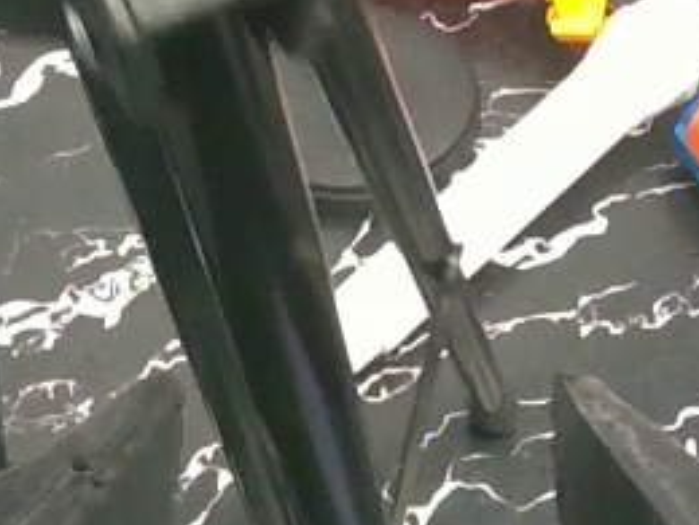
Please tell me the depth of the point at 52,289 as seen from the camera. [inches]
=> It's 17.5 inches away.
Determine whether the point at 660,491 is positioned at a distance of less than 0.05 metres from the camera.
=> No
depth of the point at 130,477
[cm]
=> It's roughly 11.7 centimetres from the lens.
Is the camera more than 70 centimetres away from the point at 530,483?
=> No
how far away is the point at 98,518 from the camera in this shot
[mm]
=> I'd say 104 millimetres.
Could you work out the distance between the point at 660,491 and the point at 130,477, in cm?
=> The distance is about 5.7 centimetres.
